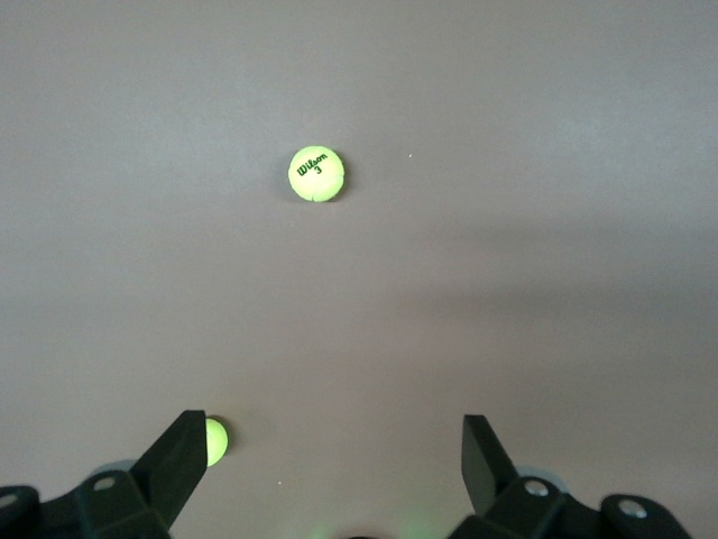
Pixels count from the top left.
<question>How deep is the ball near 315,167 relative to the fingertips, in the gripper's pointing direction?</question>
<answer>37.0 centimetres</answer>
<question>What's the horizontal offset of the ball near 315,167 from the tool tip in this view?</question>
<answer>Left: 4.6 centimetres</answer>
